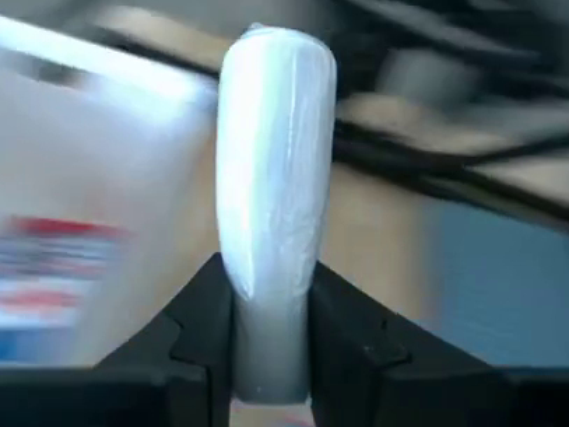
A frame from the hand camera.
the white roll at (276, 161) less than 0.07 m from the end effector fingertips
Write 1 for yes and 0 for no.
1
